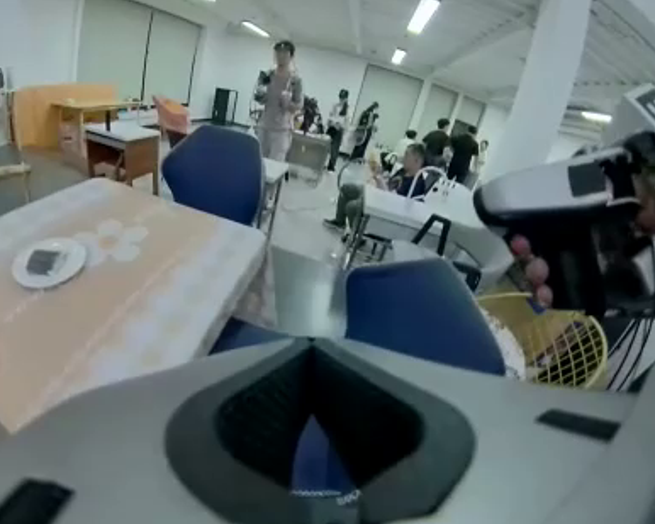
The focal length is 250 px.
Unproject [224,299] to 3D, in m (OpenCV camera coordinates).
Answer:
(-0.189, 0.074, 0.458)

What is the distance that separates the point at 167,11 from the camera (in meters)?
2.90

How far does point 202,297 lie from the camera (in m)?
0.44

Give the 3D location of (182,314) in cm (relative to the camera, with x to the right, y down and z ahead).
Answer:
(-24.2, 9.6, 39.9)

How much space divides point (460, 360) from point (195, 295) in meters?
0.43

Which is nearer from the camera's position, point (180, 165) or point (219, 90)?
point (180, 165)

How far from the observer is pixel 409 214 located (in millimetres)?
1528

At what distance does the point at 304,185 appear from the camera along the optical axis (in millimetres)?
3761

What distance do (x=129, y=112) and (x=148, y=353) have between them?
5208mm

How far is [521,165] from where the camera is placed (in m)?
1.19

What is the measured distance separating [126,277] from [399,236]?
1.44 meters

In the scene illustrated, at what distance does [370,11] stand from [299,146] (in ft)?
7.92

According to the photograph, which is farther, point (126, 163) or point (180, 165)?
point (126, 163)

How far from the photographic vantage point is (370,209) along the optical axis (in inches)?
59.13

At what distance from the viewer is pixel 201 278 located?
473 mm

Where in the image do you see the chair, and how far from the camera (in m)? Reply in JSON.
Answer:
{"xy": [416, 312], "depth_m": 0.428}

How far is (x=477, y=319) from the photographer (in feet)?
1.08

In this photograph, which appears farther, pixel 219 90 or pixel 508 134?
pixel 219 90
